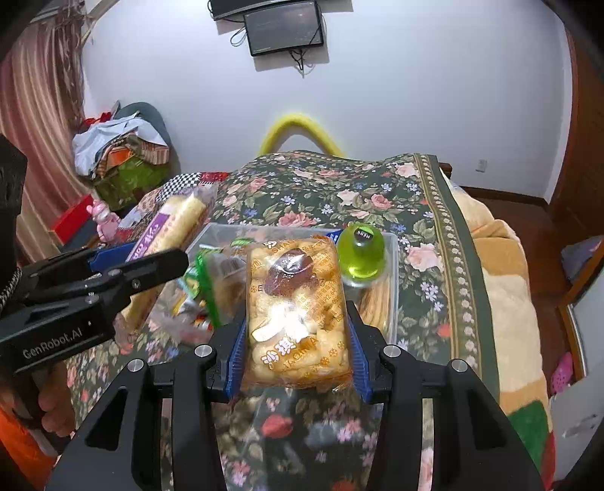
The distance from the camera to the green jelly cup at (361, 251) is 7.6in.
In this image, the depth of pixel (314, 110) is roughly 46.0in.
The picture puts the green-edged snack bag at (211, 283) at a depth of 7.7in.
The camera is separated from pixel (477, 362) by 6.5in.
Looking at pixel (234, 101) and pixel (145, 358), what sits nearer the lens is pixel (145, 358).
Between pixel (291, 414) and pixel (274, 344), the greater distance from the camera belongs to pixel (291, 414).
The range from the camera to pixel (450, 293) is 9.4in.
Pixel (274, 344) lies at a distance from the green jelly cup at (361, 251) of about 5.0in.
